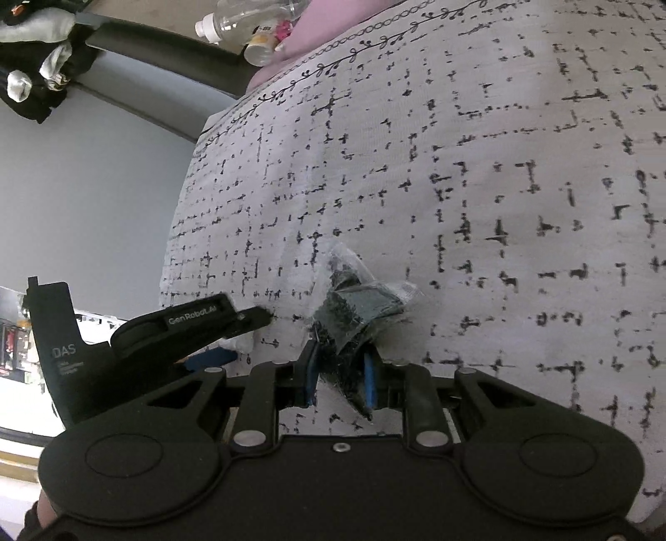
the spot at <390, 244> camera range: 19.3 centimetres.
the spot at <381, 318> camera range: 12.5 centimetres.
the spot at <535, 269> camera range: 12.6 centimetres.
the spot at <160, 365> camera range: 15.7 centimetres.
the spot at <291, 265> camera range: 25.0 centimetres.
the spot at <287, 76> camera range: 31.6 centimetres.
